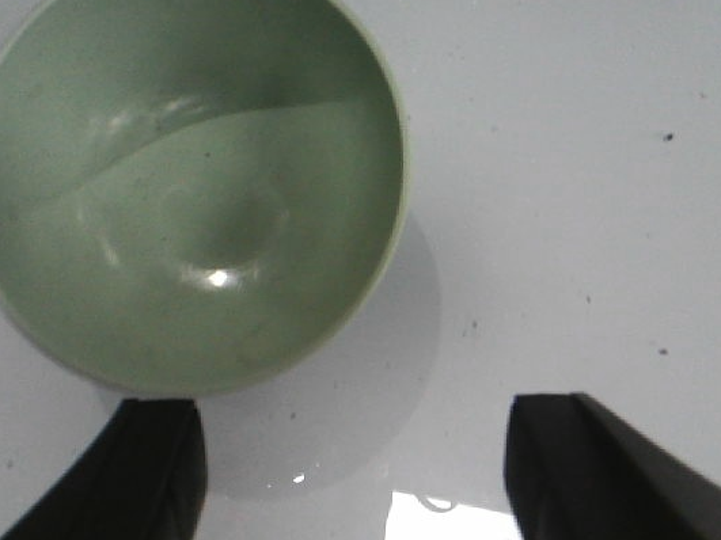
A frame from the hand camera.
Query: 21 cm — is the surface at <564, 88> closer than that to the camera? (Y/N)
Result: N
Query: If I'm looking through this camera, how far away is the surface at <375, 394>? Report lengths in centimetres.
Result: The camera is separated from the surface at <375, 394> by 25.4 cm.
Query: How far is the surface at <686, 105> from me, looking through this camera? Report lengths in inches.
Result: The estimated depth of the surface at <686, 105> from the camera is 10.6 in.
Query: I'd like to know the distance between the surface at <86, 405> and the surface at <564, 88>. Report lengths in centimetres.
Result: Straight-line distance, the surface at <86, 405> to the surface at <564, 88>: 22.2 cm.
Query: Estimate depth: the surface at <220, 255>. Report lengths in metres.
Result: Relative to the camera, the surface at <220, 255> sits at a depth of 0.258 m.
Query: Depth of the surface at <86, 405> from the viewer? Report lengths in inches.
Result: The surface at <86, 405> sits 9.9 in from the camera.
